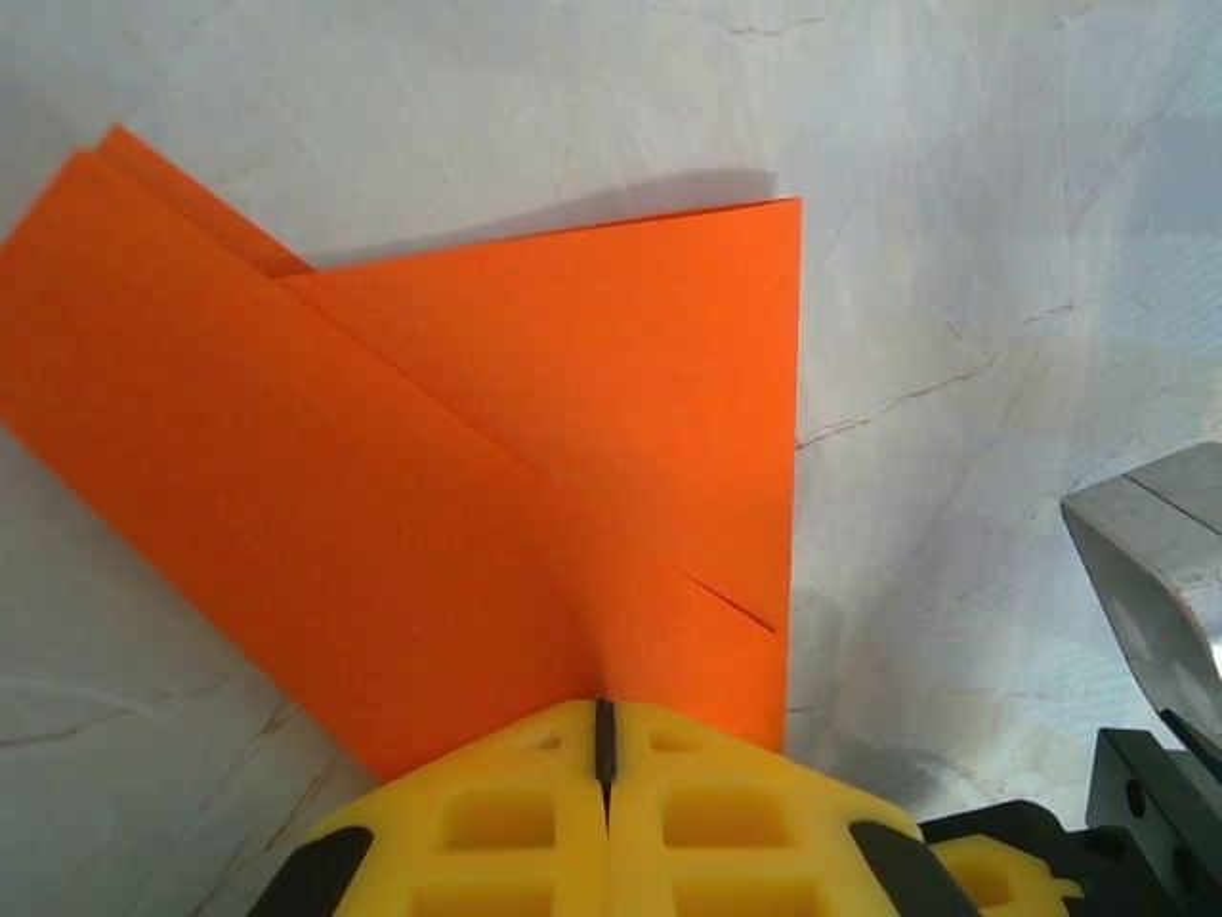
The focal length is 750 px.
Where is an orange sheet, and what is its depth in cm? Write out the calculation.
Position in the image: (455, 535)
Edge pixels: (362, 758), (415, 259)
Size in pixels = sqrt((415 - 362)**2 + (758 - 259)**2) = 502 px
Real size ~ 4.8 cm
Distance from the camera = focal length * real size / size in pixels = 750 * 4.8 / 502 = 7.2 cm
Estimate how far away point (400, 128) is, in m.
0.062
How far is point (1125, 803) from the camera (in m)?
0.139
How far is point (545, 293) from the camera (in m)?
0.073
